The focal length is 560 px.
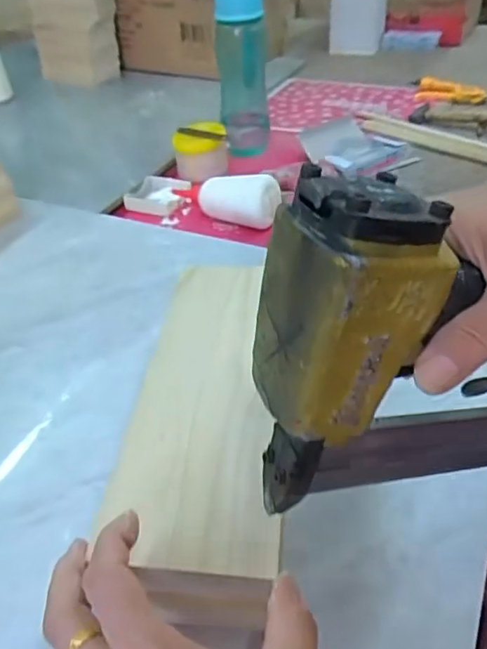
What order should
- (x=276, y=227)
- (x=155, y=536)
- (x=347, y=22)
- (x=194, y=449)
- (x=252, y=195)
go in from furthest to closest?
(x=347, y=22), (x=252, y=195), (x=194, y=449), (x=155, y=536), (x=276, y=227)

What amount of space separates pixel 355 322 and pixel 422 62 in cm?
134.3

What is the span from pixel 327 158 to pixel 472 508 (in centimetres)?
57.8

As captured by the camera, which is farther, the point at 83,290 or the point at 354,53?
the point at 354,53

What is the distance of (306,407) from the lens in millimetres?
224

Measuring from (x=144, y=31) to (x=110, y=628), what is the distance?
1.22 metres

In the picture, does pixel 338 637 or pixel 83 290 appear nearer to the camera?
pixel 338 637

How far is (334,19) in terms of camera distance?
1301 millimetres

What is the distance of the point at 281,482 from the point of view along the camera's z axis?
27.1 cm

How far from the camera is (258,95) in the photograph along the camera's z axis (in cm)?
89.6

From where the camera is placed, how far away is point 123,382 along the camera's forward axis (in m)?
0.47

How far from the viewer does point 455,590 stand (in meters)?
0.33

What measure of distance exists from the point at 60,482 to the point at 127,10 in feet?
3.59

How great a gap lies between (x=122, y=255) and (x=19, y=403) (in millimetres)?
230

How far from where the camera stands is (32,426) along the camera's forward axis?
43.9 cm

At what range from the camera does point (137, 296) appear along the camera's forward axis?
1.874 ft

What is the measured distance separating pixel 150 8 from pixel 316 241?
3.785 ft

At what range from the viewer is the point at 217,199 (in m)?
0.72

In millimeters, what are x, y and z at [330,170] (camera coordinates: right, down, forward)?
(123, -217, 788)

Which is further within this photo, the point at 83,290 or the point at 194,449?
the point at 83,290

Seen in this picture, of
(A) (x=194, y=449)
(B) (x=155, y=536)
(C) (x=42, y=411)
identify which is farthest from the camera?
(C) (x=42, y=411)

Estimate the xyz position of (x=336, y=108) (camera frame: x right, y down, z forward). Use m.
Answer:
(0.172, -0.400, 1.038)

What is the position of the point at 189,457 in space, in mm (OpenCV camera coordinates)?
(-34, 83, 348)
